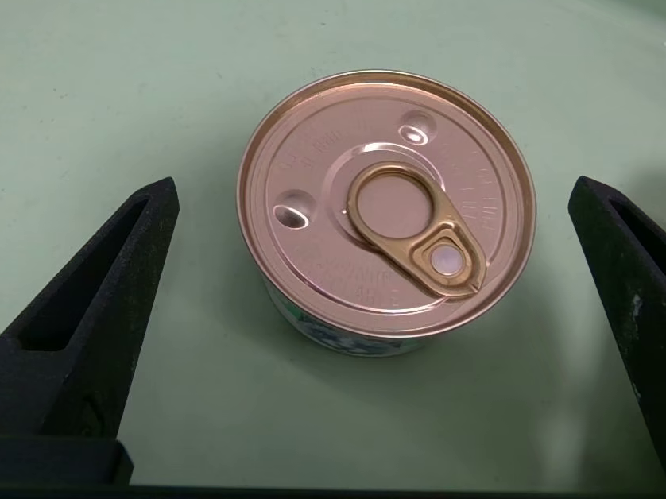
To move the gold pull-tab lid toward the middle of the image, do I slide it right or left?
Answer:
Left.
Does the gold pull-tab lid lie within pixel columns width / 2 to width?
Answer:
Yes.
